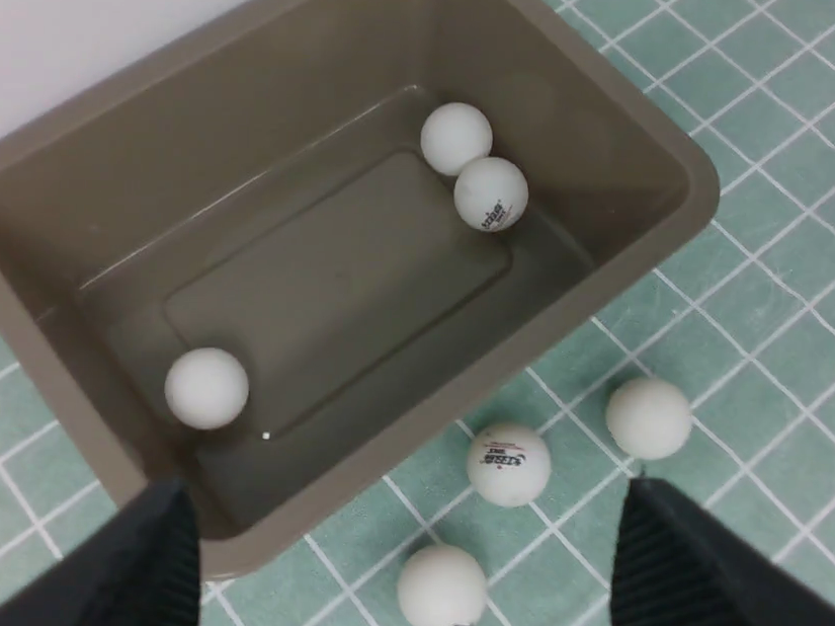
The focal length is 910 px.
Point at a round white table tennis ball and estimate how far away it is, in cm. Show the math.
Position in the image: (444, 581)
Edges: (398, 591), (486, 591)
Span in the image = 486 − 398 = 88 px
Actual span ≈ 3.9 cm
Distance from the camera = focal length × actual span ÷ span in the image = 910 × 3.9 ÷ 88 = 40.3 cm
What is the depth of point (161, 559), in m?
0.100
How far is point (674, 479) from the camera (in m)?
0.457
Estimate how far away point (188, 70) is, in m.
0.427
